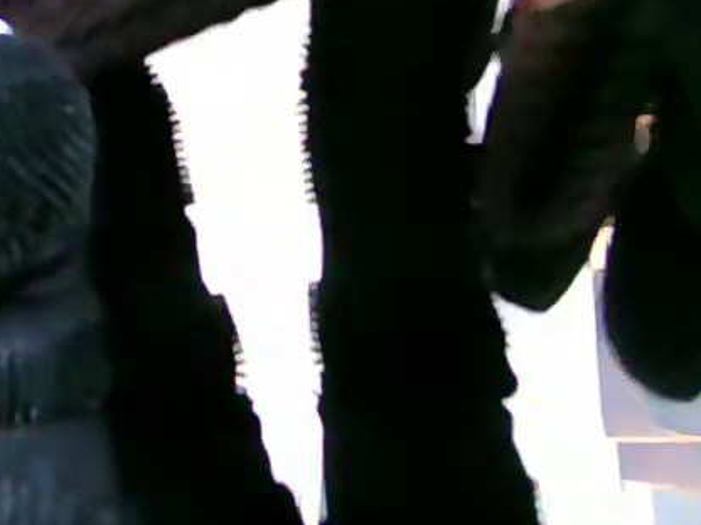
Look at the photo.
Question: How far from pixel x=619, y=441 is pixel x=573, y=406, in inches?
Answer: 0.9in

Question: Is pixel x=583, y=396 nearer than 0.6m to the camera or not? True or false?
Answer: True

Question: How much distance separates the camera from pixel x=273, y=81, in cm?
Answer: 47.2cm

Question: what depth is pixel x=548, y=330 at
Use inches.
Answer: 17.9in

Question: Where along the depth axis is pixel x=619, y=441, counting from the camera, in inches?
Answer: 16.8in

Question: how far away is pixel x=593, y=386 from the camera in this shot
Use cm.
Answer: 43.7cm

